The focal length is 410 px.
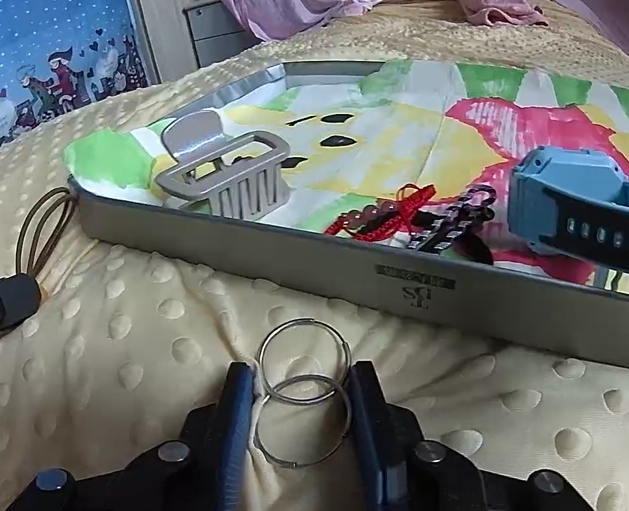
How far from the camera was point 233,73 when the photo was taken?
1.372 ft

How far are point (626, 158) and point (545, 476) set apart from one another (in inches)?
9.73

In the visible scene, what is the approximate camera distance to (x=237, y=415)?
9.2 cm

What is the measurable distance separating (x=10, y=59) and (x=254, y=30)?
0.771 meters

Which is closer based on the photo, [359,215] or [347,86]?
[359,215]

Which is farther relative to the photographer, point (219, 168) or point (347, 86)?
point (347, 86)

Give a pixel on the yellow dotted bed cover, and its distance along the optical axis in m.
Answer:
[134,328], 0.135 m

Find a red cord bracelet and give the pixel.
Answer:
[386, 215]

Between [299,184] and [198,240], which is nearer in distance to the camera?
[198,240]

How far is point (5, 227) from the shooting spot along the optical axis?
211mm

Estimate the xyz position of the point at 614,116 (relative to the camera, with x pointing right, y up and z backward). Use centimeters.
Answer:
(22.9, 10.7, -23.5)

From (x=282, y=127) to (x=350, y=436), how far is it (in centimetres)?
23.8

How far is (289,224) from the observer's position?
0.181m

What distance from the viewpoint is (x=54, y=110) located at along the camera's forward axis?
78.5cm

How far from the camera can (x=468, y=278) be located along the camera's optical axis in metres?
0.105

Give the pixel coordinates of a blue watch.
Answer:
[598, 215]

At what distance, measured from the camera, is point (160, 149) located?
0.241 metres

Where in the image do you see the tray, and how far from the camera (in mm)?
(492,288), 104 mm

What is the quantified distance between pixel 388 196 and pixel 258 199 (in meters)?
0.063

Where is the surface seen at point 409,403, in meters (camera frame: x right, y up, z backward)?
(0.026, -0.040, -0.104)

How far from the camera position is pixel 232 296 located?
5.58 inches
